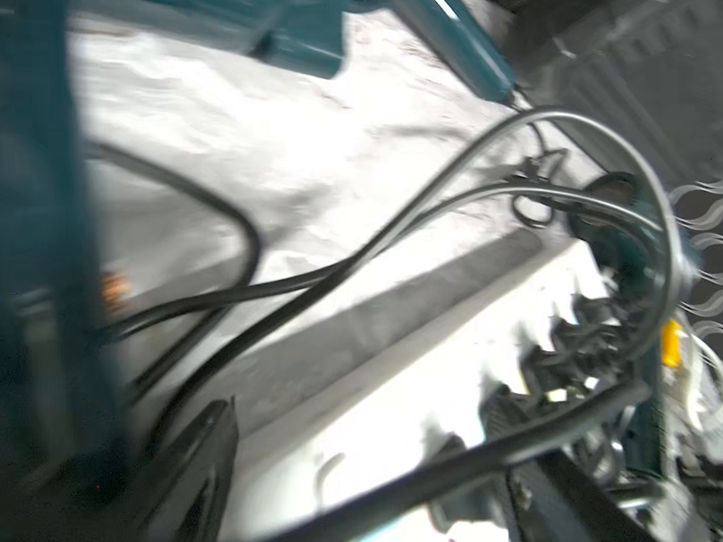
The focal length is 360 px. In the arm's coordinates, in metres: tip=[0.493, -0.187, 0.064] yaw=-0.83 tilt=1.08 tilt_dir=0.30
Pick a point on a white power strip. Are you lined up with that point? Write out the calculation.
White power strip: pixel (359, 433)
Spot straight below the gripper: (278, 416)
Error right in the picture ~ 0.027 m
Error up in the picture ~ -0.006 m
Picture right, in the arm's axes = (cos(yaw), sin(yaw)) = (cos(-0.83), sin(-0.83)) = (0.675, -0.738)
Picture up, in the arm's axes = (-sin(yaw), cos(yaw)) = (0.738, 0.675)
Move = error right * picture right + error up * picture up = 0.027 * (0.675, -0.738) + (-0.006) * (0.738, 0.675) = (0.014, -0.024) m
Target = tip + move = (0.493, -0.187) + (0.014, -0.024) = (0.507, -0.211) m
Length of the move = sqrt(0.014**2 + (-0.024)**2) = 0.028 m
Lined up (within 0.02 m)? 0.028 >= 0.02, so no
